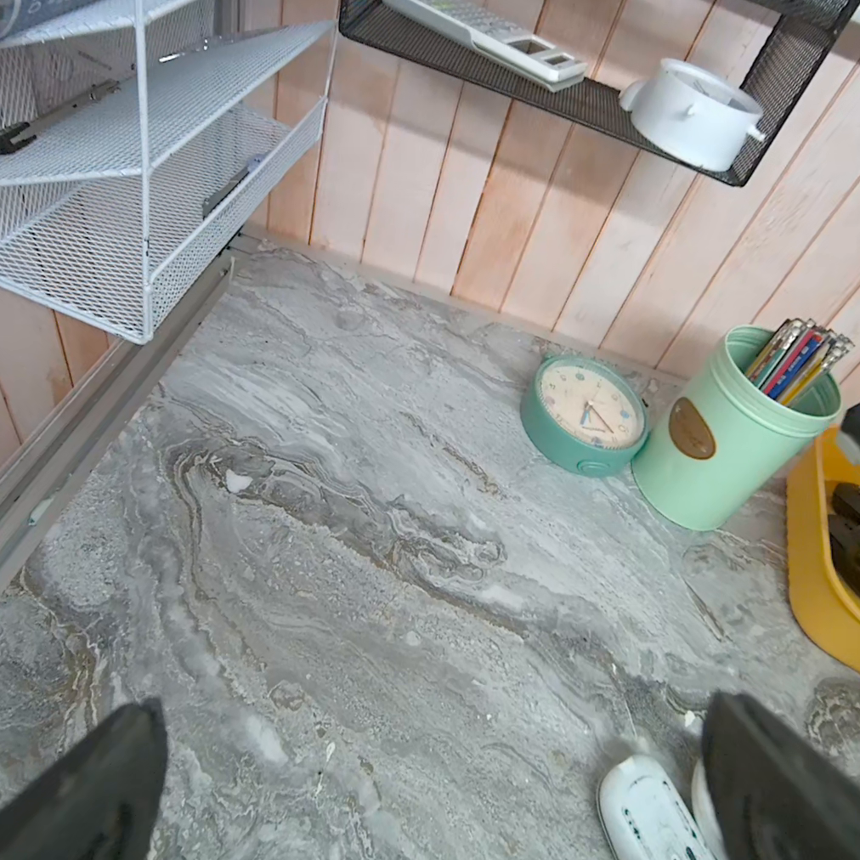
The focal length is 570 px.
1. Looking at the green clock at <581, 405>, how wide is it? Measure in centimetres. Format: JSON
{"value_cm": 11.4}
2. How far into the scene is the green clock at <581, 405>, counting from the camera? Measure in centimetres. Format: JSON
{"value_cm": 55.6}
